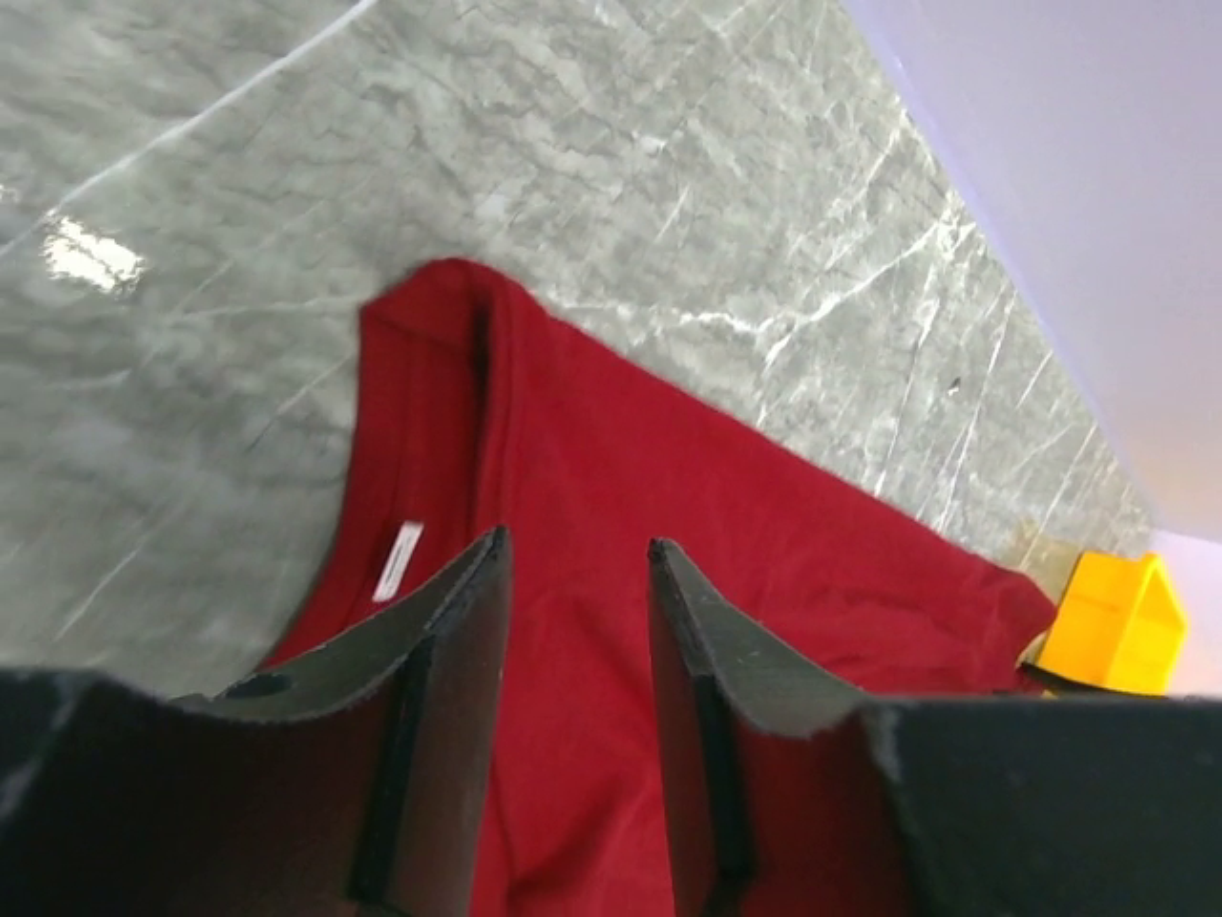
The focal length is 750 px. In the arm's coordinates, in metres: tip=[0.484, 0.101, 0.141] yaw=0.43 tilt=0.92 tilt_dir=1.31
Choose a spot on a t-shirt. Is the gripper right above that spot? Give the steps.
T-shirt: pixel (631, 461)
Spot straight below the gripper: (344, 450)
Gap right in the picture ~ 0.117 m
Gap up in the picture ~ -0.018 m
Picture right, in the arm's axes = (cos(yaw), sin(yaw)) = (cos(0.43), sin(0.43)) = (0.909, 0.417)
Picture up, in the arm's axes = (-sin(yaw), cos(yaw)) = (-0.417, 0.909)
Move = gap right * picture right + gap up * picture up = 0.117 * (0.909, 0.417) + (-0.018) * (-0.417, 0.909) = (0.114, 0.032) m
Target = tip + move = (0.484, 0.101) + (0.114, 0.032) = (0.598, 0.133) m
Distance to move = sqrt(0.114**2 + 0.032**2) = 0.118 m
Lined up (within 0.02 m)? 0.118 >= 0.02, so no
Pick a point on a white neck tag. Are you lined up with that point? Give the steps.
White neck tag: pixel (400, 560)
Spot straight below the gripper: (344, 450)
Gap right in the picture ~ 0.016 m
Gap up in the picture ~ -0.040 m
Picture right, in the arm's axes = (cos(yaw), sin(yaw)) = (cos(0.43), sin(0.43)) = (0.909, 0.417)
Picture up, in the arm's axes = (-sin(yaw), cos(yaw)) = (-0.417, 0.909)
Move = gap right * picture right + gap up * picture up = 0.016 * (0.909, 0.417) + (-0.040) * (-0.417, 0.909) = (0.031, -0.030) m
Target = tip + move = (0.484, 0.101) + (0.031, -0.030) = (0.515, 0.071) m
Distance to move = sqrt(0.031**2 + (-0.030)**2) = 0.043 m
Lined up (within 0.02 m)? 0.043 >= 0.02, so no
